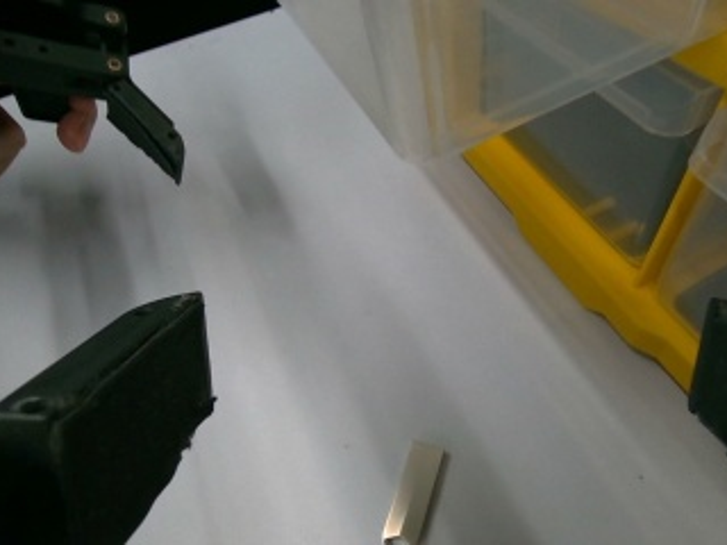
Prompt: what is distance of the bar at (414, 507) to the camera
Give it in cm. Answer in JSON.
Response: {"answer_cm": 16.9}

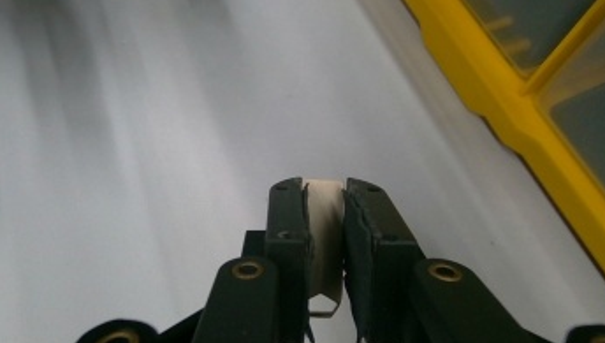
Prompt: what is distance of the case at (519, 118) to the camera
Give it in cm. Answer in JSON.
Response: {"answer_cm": 17.4}

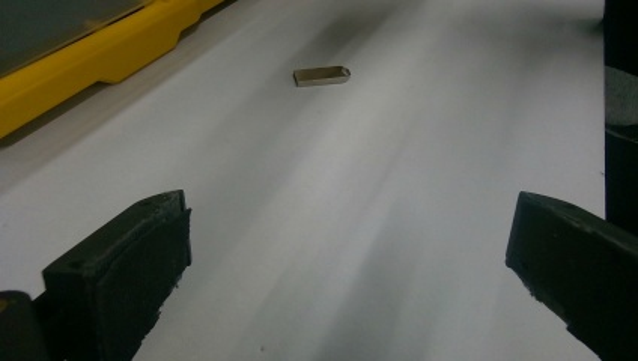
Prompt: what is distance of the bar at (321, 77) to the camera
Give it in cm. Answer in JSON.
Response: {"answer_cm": 21.9}

